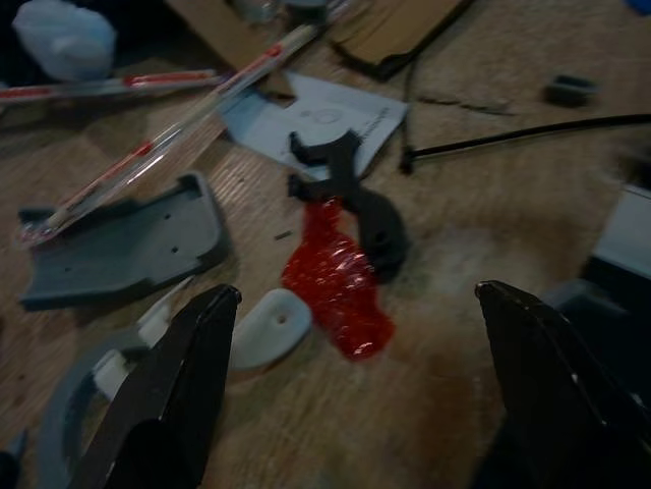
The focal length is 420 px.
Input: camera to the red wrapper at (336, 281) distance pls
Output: The camera is 6.6 inches from the red wrapper at (336, 281).
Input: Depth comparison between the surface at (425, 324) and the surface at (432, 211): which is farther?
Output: The surface at (432, 211).
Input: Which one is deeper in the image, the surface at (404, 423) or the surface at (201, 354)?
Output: The surface at (404, 423) is further.
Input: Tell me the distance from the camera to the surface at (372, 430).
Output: 5.6 inches.
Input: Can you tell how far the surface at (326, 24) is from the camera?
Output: 9.9 inches.
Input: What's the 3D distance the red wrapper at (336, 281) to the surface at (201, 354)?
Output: roughly 3.7 inches
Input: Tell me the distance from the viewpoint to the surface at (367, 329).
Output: Estimated at 6.3 inches.
